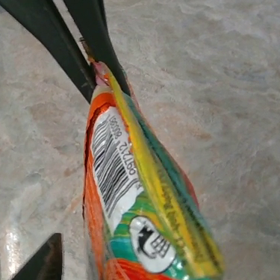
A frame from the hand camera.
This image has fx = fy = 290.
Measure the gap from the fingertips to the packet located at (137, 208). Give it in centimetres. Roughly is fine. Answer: 4 cm
